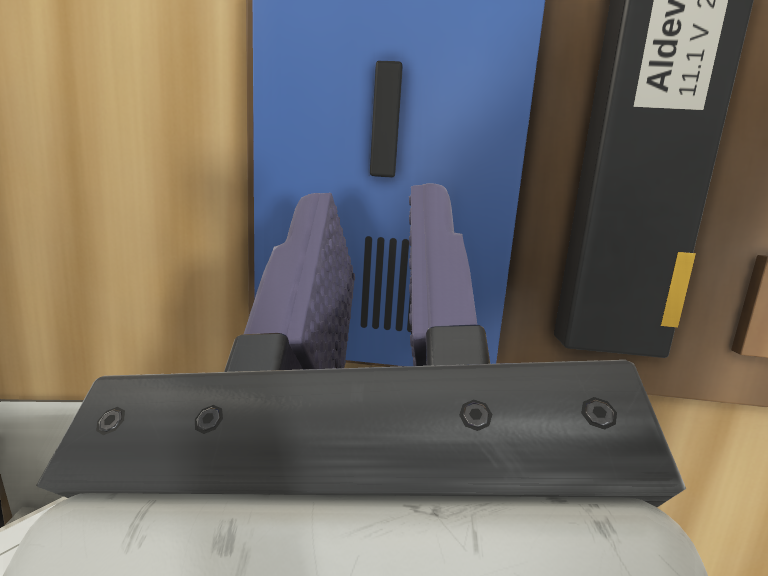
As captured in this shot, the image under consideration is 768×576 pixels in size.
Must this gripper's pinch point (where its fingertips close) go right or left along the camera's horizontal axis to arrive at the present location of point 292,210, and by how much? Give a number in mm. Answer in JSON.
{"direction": "left", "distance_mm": 45}

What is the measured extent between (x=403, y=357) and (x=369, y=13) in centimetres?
16.4

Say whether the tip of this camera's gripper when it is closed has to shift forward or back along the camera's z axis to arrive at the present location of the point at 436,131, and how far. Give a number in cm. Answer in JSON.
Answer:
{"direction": "forward", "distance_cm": 5.8}

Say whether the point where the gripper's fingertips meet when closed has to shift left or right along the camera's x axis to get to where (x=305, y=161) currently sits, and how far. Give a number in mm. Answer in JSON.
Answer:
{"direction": "left", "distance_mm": 37}

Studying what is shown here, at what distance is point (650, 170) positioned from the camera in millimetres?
177

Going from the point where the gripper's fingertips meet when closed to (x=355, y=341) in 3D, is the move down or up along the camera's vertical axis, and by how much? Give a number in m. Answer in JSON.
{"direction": "down", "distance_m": 0.045}

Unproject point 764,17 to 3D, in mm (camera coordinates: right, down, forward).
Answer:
(167, -119, 177)

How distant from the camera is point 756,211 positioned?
7.65 inches

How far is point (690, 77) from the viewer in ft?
0.551

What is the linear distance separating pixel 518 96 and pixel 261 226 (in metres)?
0.137

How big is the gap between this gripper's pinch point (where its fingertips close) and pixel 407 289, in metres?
0.079

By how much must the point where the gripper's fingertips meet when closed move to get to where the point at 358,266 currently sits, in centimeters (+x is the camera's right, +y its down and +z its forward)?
(-1.2, 0.6, 7.6)

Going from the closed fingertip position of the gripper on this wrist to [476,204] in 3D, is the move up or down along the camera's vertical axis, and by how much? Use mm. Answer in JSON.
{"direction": "up", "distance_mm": 23}

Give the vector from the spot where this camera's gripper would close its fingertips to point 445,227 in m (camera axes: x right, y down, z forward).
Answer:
(0.017, 0.001, -0.030)

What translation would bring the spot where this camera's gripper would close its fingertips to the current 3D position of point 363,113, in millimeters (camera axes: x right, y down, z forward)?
(-8, -65, 59)

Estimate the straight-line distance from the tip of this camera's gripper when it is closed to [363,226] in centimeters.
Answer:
7.3

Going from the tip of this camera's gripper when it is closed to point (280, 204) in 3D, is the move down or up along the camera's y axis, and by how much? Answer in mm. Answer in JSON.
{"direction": "up", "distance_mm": 25}

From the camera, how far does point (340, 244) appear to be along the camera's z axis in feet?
0.404

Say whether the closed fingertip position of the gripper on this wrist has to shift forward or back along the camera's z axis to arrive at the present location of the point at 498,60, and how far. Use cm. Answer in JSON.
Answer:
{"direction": "forward", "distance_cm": 4.9}

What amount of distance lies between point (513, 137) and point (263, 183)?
4.80 inches
